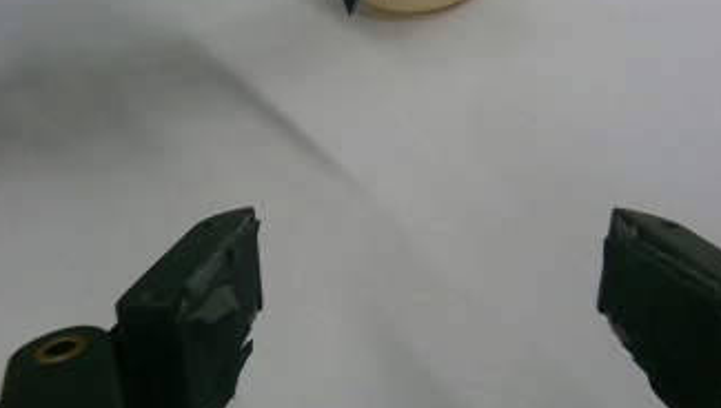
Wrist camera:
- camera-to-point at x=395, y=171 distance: 24.3 cm.
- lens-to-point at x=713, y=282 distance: 6.9 cm.
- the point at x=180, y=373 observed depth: 6.9 cm.
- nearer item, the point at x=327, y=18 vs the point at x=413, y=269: The point at x=413, y=269.
